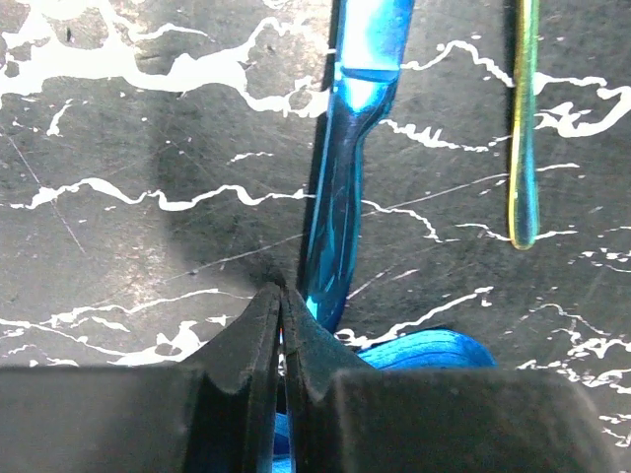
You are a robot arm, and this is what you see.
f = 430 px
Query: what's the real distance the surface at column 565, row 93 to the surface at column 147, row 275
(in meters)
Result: roughly 0.149 meters
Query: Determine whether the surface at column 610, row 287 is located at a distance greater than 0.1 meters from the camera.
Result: yes
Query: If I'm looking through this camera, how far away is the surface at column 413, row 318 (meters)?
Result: roughly 0.176 meters
